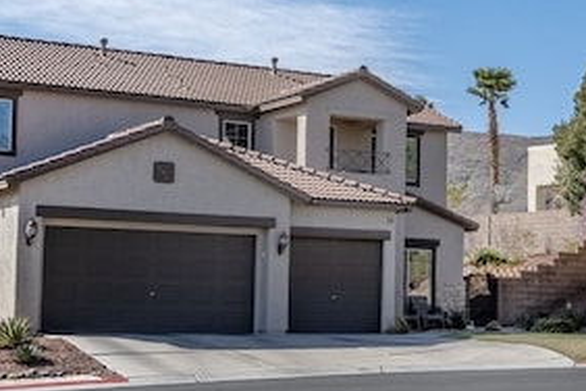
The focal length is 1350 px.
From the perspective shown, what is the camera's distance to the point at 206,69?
4175 cm

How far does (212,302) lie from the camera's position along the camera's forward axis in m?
31.1

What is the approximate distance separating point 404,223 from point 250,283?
8610 mm

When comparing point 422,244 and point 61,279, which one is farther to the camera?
point 422,244

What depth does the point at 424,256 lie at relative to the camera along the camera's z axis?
4504 cm

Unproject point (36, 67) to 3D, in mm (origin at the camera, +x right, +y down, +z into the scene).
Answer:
(-7020, -3500, 37028)

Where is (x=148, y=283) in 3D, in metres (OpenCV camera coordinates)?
(-3.22, 1.97, 30.33)

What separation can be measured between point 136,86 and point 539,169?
95.0 ft

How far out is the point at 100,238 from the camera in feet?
97.9

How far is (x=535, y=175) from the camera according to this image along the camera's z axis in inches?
2455

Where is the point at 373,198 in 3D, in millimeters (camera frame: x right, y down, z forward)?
(1973, 76, 33268)

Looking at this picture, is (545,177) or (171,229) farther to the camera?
(545,177)

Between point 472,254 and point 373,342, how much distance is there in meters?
17.6

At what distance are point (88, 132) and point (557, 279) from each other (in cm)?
1563

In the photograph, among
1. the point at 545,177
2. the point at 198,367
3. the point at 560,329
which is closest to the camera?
the point at 198,367

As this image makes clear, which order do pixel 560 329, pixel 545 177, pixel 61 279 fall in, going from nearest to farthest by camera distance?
pixel 61 279 < pixel 560 329 < pixel 545 177

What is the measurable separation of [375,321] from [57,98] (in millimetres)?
10391

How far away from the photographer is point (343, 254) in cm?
3340

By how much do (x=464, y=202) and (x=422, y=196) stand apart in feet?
108

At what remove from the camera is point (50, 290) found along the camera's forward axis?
29228mm

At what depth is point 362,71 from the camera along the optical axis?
128ft

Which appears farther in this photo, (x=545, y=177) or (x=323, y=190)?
(x=545, y=177)

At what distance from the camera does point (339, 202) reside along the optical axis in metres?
32.8
